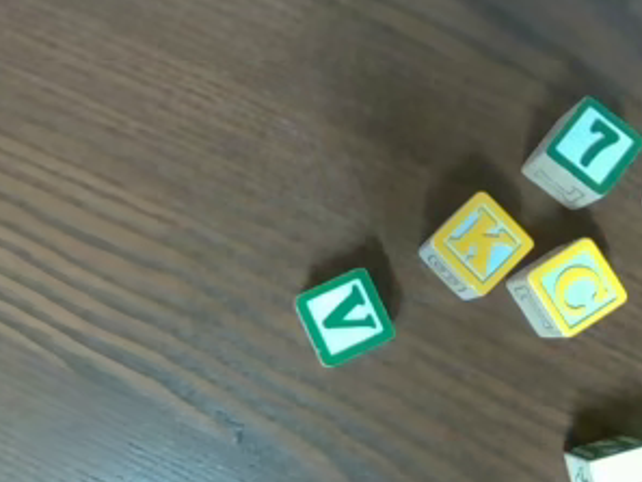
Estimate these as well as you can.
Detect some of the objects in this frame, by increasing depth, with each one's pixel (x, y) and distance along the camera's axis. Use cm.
1. wooden letter block: [344, 318]; 26.9 cm
2. wooden letter block: [573, 286]; 27.0 cm
3. wooden letter block: [480, 243]; 27.1 cm

